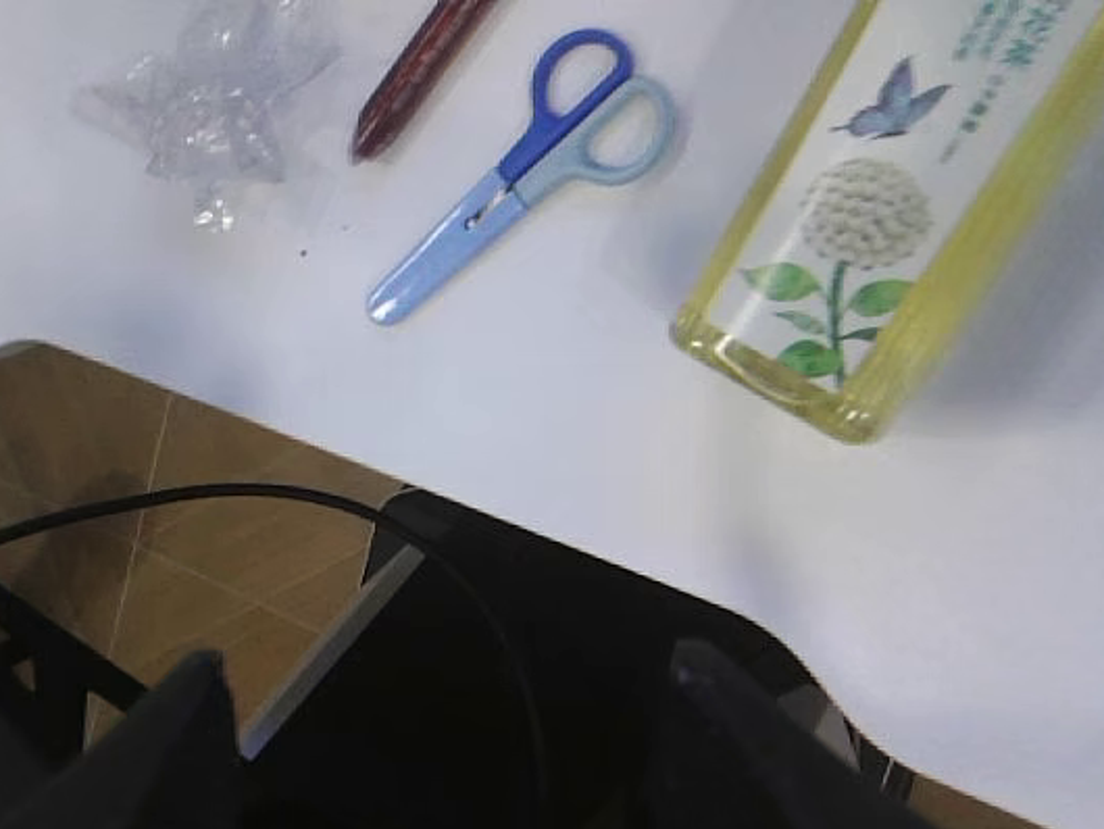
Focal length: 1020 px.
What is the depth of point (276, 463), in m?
1.298
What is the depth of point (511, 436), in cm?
34.8
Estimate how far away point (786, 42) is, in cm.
30.4
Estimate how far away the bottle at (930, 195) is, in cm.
24.9
